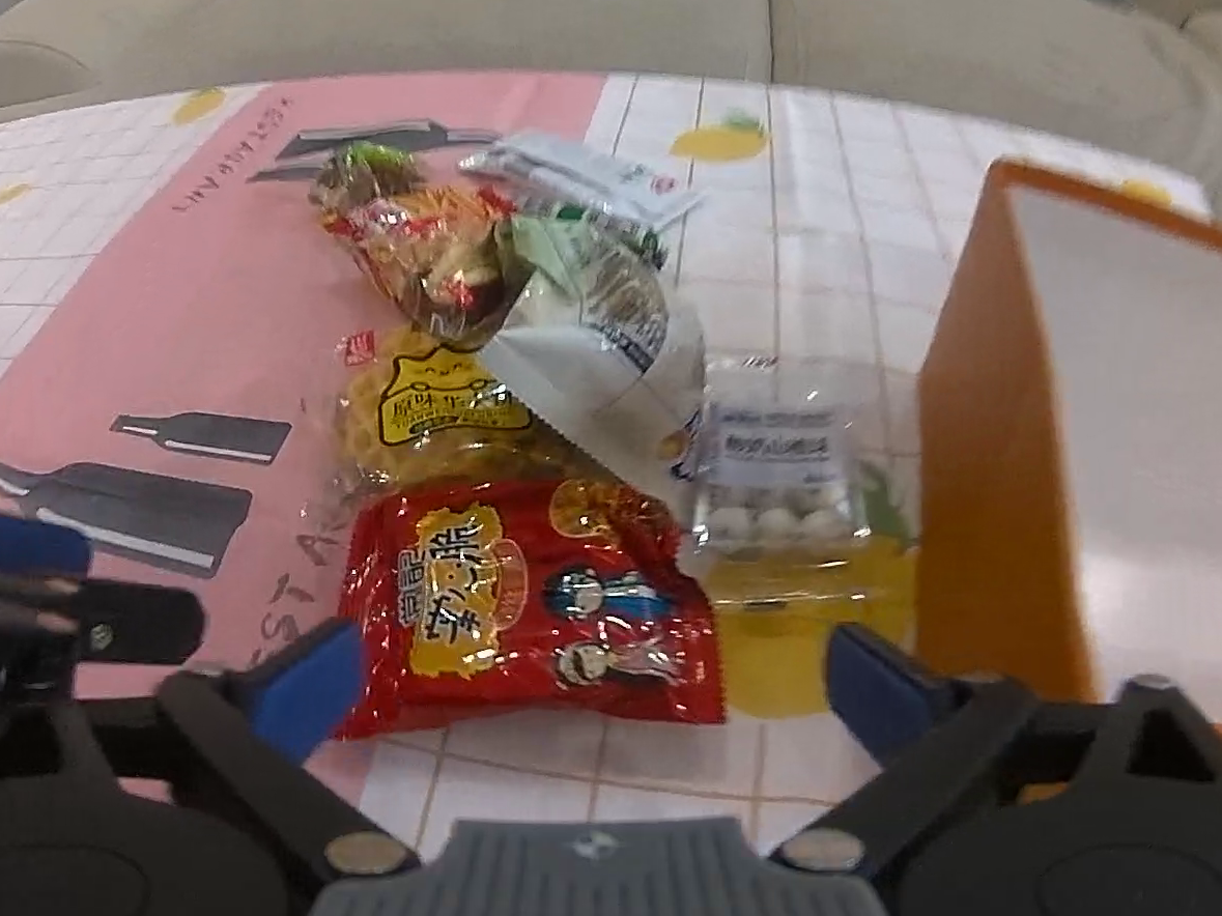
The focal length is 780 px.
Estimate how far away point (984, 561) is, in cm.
19.5
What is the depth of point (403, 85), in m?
0.548
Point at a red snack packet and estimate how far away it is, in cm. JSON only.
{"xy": [532, 607], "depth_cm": 23.6}
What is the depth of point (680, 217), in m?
0.413
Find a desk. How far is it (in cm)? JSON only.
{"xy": [817, 162], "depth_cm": 45.8}
